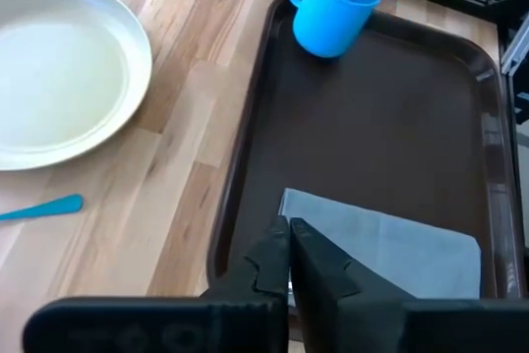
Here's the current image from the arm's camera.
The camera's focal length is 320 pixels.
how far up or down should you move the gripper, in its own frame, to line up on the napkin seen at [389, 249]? 0.140 meters down
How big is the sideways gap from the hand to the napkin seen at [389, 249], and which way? 0.132 meters to the right
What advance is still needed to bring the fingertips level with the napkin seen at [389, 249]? 0.212 meters
